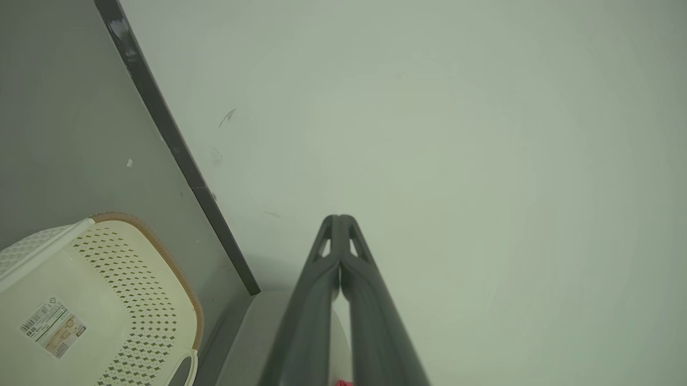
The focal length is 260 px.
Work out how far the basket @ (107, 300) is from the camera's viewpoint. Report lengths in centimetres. About 42.6 centimetres from the camera.
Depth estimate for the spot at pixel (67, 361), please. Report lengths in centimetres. That's 35.6 centimetres.
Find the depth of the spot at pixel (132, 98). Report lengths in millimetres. Roughly 513 millimetres from the viewpoint.
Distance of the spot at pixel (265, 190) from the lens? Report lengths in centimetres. I'd estimate 63.8 centimetres.
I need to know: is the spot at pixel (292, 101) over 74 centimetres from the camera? No.
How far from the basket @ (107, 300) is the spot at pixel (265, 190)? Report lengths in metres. Straight line: 0.352 metres.
